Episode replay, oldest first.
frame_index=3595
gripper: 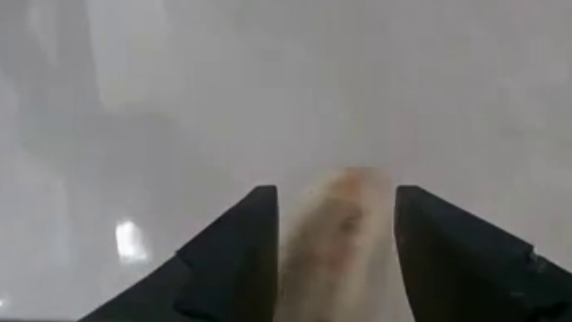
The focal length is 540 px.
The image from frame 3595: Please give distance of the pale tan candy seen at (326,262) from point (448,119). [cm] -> 5.8cm
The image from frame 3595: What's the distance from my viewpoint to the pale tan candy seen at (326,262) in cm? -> 13.8cm
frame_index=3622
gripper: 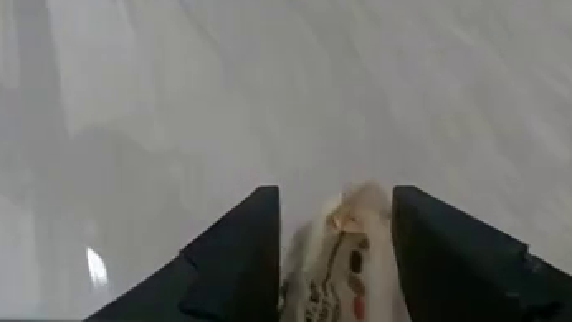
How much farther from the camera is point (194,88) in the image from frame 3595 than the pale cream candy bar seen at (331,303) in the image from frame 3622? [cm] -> 6.7cm
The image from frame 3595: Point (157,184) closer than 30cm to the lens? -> yes
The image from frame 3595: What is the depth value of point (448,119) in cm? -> 16.0cm
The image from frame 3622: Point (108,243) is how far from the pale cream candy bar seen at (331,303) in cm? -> 5.2cm
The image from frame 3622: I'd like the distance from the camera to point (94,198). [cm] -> 13.0cm
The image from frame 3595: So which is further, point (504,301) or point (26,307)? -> point (26,307)
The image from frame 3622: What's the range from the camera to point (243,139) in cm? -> 13.8cm
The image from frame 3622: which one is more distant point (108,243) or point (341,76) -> point (341,76)
